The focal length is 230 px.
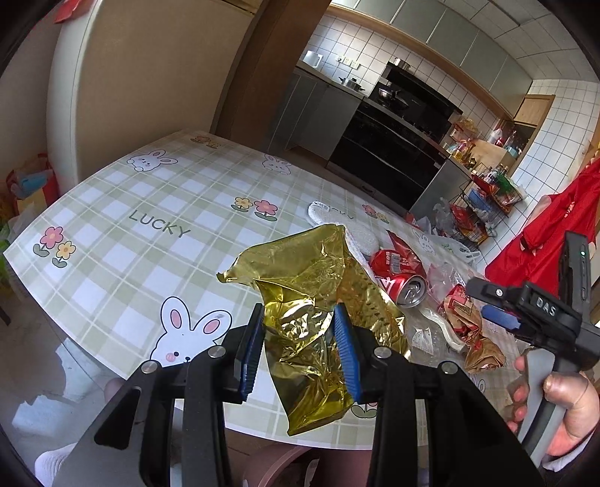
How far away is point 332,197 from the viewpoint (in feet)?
1.720

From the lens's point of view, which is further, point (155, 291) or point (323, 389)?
point (155, 291)

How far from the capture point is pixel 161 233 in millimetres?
257

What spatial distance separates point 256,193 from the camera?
0.406 meters

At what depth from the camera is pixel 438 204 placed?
152.0cm

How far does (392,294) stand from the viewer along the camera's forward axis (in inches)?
11.37

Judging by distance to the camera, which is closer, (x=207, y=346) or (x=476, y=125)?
(x=207, y=346)

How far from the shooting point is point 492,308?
0.683 ft

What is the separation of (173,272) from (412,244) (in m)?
0.537

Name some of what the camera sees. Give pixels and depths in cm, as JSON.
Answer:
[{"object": "crumpled gold foil bag", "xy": [311, 300], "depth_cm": 12.3}, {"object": "table", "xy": [150, 210], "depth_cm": 27.2}]

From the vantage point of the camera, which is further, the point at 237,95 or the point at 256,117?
the point at 256,117

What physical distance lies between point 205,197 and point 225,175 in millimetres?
90

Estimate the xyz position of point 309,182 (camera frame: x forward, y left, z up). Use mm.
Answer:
(531, -26, 157)

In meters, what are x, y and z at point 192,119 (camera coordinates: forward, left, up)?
(0.537, 0.303, 0.372)

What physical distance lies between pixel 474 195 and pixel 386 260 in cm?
149.5

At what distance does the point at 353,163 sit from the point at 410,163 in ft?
1.760

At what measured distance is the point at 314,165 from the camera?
1.990m

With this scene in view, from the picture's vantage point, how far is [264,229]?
0.343m
